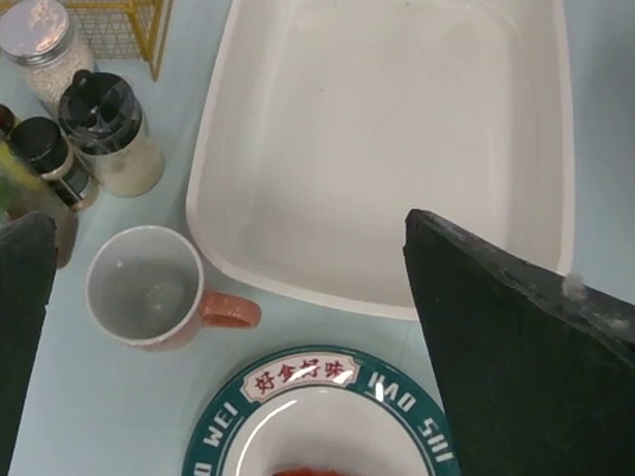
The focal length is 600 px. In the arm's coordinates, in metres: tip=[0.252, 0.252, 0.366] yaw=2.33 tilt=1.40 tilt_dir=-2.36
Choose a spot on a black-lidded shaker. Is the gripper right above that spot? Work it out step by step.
Black-lidded shaker: at (106, 128)
Going straight down, the gripper lands at: (290, 399)
Offset right in the picture ≈ -0.124 m
Offset up in the picture ≈ 0.179 m
Picture right, in the arm's axes = (cos(yaw), sin(yaw)) = (cos(2.33), sin(2.33)) = (-0.688, 0.725)
Picture up, in the arm's axes = (-sin(yaw), cos(yaw)) = (-0.725, -0.688)
Move = offset right × picture right + offset up × picture up = -0.124 × (-0.688, 0.725) + 0.179 × (-0.725, -0.688) = (-0.044, -0.213) m
Target = tip + move = (0.252, 0.252) + (-0.044, -0.213) = (0.208, 0.039) m
Distance to move = √((-0.044)² + (-0.213)²) = 0.217 m
Lined up (within 0.02 m)? 0.217 ≥ 0.02, so no
